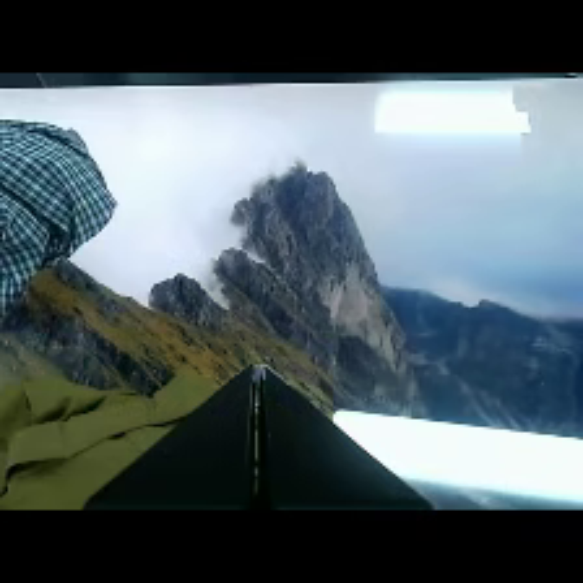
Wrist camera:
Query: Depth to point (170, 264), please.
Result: Approximately 754 millimetres.
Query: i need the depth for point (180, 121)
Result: Approximately 892 millimetres.
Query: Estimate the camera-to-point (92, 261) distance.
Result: Approximately 775 millimetres.
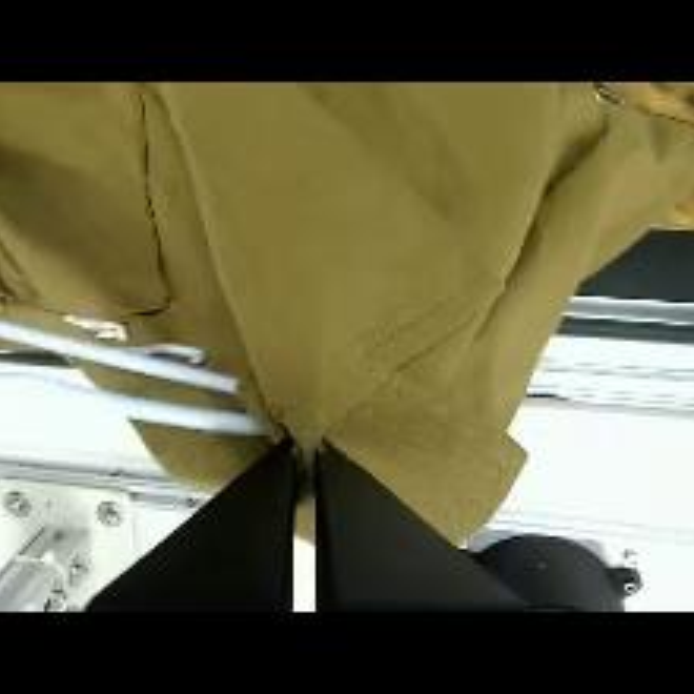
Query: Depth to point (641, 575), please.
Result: Approximately 447 millimetres.
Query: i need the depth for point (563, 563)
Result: Approximately 425 millimetres.
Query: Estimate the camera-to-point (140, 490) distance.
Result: Approximately 485 millimetres.
